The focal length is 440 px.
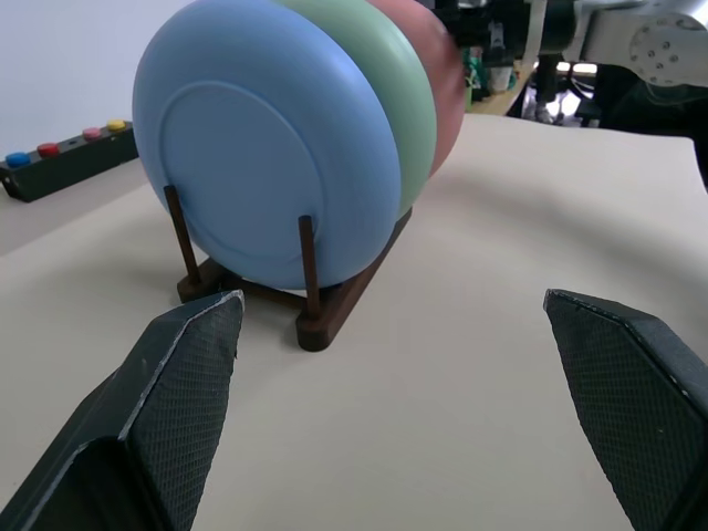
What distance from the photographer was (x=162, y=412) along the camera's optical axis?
63mm

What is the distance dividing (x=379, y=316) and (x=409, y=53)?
179mm

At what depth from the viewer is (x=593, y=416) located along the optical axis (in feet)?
0.271

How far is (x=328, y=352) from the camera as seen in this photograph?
29.5 centimetres

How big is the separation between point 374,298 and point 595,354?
26.0 centimetres

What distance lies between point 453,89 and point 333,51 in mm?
160

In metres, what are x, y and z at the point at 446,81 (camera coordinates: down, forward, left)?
(-0.145, 0.337, -0.070)

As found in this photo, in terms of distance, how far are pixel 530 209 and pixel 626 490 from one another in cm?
41.4

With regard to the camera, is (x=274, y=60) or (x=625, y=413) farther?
(x=274, y=60)

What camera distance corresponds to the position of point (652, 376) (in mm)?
66

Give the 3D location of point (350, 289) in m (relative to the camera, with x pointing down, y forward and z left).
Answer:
(0.016, 0.327, 0.004)

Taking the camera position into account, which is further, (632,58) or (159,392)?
(632,58)

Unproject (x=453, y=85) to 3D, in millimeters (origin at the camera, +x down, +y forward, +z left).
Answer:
(-145, 345, -77)

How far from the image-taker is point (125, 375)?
0.064 meters

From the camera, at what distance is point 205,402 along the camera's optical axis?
78 millimetres

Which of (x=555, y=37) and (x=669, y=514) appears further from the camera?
(x=555, y=37)

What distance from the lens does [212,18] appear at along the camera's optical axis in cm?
21.5

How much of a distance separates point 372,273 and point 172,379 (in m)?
0.298

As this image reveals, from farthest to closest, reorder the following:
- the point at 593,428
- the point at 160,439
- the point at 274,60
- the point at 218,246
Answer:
1. the point at 218,246
2. the point at 274,60
3. the point at 593,428
4. the point at 160,439

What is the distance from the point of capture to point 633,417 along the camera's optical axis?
0.231 ft

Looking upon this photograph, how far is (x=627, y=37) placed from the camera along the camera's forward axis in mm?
347

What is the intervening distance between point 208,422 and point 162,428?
1.7 centimetres

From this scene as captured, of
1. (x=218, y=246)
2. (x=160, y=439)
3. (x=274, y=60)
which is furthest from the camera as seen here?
(x=218, y=246)
